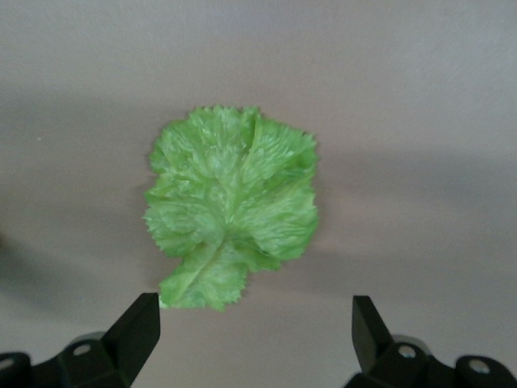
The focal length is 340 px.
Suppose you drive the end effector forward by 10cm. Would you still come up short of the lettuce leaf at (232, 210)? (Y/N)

N

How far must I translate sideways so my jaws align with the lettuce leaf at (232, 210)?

0.8in to the left.

